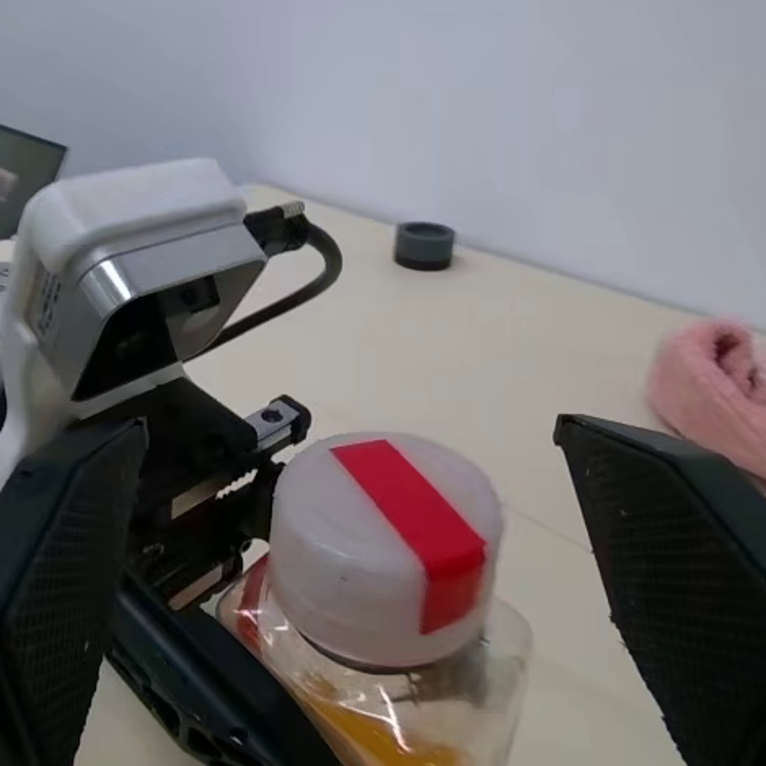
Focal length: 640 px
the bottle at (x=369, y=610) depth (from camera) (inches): 3.6
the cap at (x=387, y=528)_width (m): 0.034
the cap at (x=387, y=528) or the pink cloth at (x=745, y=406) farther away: pink cloth
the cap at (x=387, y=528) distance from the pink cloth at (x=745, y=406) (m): 0.366
